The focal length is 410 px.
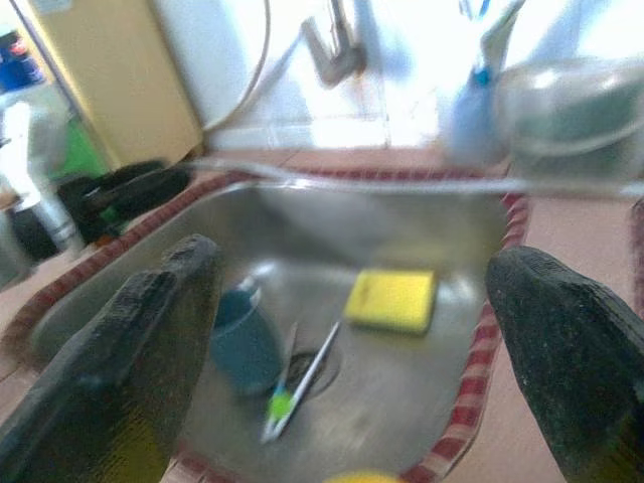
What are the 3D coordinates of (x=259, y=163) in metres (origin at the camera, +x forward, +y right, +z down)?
(0.569, -0.090, -0.103)

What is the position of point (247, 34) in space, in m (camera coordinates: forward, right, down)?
(0.524, -0.099, -0.263)

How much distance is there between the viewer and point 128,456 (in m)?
0.060

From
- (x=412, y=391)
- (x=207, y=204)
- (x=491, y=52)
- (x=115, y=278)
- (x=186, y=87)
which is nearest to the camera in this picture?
(x=491, y=52)

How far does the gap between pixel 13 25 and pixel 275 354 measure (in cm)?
47.3

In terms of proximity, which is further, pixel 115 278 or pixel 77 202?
pixel 115 278

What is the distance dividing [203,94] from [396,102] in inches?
12.29

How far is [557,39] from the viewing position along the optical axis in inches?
14.26

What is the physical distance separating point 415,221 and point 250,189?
9.11 inches

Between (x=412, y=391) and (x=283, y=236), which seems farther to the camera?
(x=283, y=236)

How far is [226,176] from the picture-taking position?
566 millimetres

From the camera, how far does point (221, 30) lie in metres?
0.540

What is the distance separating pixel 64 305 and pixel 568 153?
48.5 centimetres

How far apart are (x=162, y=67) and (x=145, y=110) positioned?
0.238 ft

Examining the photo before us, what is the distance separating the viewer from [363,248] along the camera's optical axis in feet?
1.678

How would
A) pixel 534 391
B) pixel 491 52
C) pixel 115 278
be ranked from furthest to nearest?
1. pixel 115 278
2. pixel 491 52
3. pixel 534 391

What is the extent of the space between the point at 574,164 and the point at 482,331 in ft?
0.537

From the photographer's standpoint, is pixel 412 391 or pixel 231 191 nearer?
pixel 412 391

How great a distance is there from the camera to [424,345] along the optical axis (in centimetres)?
44.2

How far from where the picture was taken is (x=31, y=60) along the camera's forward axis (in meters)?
0.420

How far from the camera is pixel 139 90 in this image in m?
0.540

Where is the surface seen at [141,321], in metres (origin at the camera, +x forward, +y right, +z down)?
(0.063, -0.028, 0.013)

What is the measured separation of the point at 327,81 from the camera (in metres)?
0.426
